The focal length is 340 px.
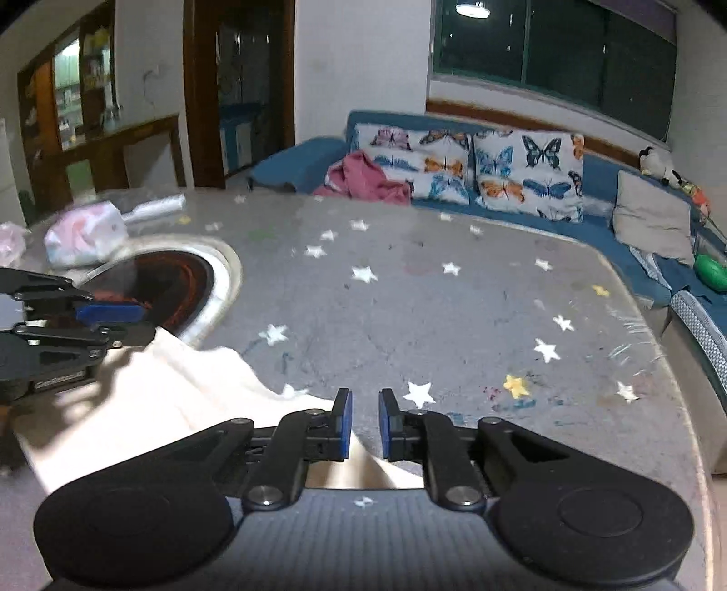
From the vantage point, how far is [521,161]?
142.3cm

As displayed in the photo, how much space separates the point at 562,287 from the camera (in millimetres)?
341

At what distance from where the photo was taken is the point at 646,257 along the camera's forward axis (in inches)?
48.12

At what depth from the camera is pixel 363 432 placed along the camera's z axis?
19.8 centimetres

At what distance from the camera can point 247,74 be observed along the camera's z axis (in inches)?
115.88

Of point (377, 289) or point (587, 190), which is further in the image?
point (587, 190)

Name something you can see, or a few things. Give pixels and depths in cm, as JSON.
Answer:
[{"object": "garment", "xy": [159, 400], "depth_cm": 18.4}]

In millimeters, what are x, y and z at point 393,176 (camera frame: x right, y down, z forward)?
(138, -636, 1463)

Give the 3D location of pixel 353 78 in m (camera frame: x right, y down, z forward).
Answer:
(-0.056, -1.336, 1.571)

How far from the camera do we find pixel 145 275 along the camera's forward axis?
1.120 feet

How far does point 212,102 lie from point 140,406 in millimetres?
2593

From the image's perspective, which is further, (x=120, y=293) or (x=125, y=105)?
(x=125, y=105)

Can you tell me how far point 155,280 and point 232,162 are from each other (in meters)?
2.960

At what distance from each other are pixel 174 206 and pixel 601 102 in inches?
111.64

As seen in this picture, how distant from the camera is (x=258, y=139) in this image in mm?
3099

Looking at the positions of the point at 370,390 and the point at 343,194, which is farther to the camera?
the point at 343,194

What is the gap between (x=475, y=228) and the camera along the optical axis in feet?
1.472

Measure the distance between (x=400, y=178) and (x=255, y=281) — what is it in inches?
50.71
